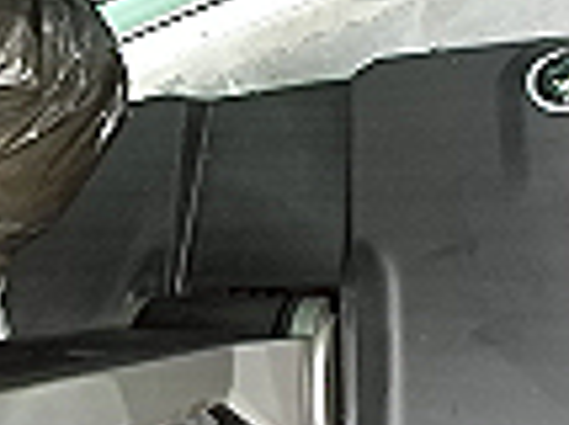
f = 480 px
Distance between the jointed bar seen at <61, 401> and pixel <353, 162> please
A. 33.2 cm B. 69.6 cm C. 15.8 cm D. 7.5 cm
A.
How far is the pale collar seen at <321, 379> to the wide plate seen at <486, 220>?
A. 50.5 cm B. 30.5 cm C. 18.5 cm D. 83.6 cm
C.
When you look at this photo, can you tell me which of the two, the jointed bar seen at <61, 401> or the wide plate seen at <486, 220>, is positioned farther away from the camera that took it?
A. the jointed bar B. the wide plate
B.
From where this photo was taken, how far away is pixel <34, 316>?
A. 50.2 cm B. 33.4 cm C. 75.5 cm
A.
Of the pale collar seen at <321, 379> and the round fitting seen at <566, 82>, which lies nearer to the camera?
A. the round fitting B. the pale collar
B.
what is distance of pixel <353, 162> to the camera
A. 43.5 cm B. 23.4 cm
A.
